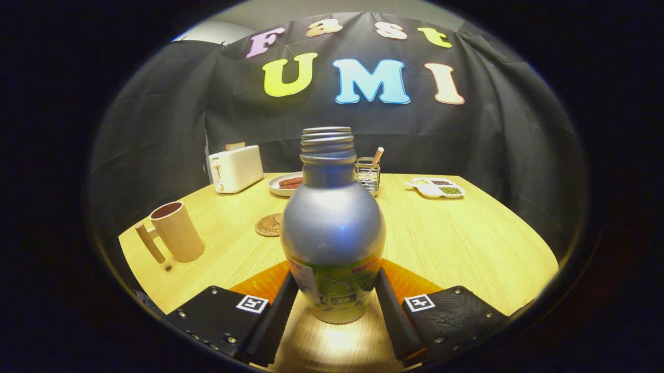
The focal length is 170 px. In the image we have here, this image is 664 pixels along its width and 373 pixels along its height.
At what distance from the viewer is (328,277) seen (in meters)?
0.083

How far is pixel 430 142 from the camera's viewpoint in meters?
0.625

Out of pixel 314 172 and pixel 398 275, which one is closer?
pixel 314 172

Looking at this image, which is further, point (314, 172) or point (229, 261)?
point (229, 261)

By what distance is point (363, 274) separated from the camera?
0.089m

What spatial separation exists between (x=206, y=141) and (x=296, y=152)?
776 millimetres

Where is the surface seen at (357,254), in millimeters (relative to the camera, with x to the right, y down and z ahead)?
(10, 35, 79)

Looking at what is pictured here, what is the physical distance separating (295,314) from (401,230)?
0.235 meters

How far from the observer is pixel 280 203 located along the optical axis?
432 millimetres

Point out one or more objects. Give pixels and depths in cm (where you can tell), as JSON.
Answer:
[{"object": "divided white dish", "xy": [436, 187], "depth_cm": 44.3}, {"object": "beige cup", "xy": [176, 230]}, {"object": "bottle", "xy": [333, 233], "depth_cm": 7.7}, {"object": "wire holder", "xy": [368, 173]}, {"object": "table", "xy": [467, 238], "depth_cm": 23.1}, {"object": "white toaster", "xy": [236, 168], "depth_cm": 52.6}]

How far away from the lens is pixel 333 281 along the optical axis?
3.32 inches

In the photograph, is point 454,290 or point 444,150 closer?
point 454,290

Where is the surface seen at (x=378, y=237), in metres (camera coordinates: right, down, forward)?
(0.023, 0.028, 0.088)

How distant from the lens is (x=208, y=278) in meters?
0.164

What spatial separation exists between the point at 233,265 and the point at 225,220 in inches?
7.34

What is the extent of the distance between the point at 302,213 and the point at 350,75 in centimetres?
79.4

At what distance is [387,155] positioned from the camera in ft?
2.296

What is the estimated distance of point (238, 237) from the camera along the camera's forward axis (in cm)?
27.9
